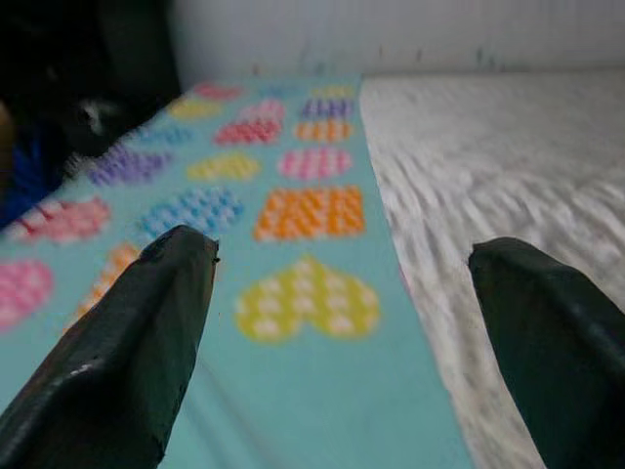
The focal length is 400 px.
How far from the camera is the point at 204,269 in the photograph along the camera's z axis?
0.094 m

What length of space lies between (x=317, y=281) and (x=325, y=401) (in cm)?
13.5

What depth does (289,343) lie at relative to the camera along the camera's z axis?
0.321 metres

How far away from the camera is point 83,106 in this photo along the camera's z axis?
41.07 inches

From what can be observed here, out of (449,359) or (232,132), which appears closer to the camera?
(449,359)

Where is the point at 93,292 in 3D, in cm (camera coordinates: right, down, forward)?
(-21.7, 6.0, 39.3)

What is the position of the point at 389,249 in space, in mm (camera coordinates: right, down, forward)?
(83, 20, 433)

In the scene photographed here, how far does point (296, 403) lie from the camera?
27.0cm

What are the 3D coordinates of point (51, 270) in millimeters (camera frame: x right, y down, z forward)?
(-285, 42, 433)

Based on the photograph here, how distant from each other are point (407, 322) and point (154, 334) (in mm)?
297

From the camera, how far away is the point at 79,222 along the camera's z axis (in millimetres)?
528

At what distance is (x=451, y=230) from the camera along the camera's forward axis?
46.7 cm

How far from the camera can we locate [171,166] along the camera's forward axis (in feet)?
2.248

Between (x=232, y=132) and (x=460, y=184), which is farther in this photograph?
(x=232, y=132)

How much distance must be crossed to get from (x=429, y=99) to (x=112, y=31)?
2.596 feet

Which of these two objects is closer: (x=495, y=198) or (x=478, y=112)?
(x=495, y=198)

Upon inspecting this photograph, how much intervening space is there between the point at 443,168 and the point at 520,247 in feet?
1.866

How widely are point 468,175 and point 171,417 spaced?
0.598 meters

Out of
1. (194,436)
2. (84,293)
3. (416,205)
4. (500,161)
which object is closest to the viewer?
(194,436)

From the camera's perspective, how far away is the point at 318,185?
59.4cm

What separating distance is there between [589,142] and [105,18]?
104.7 centimetres

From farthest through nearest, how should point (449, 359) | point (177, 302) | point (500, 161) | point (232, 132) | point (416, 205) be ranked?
point (232, 132), point (500, 161), point (416, 205), point (449, 359), point (177, 302)

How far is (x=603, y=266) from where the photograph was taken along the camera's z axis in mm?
392
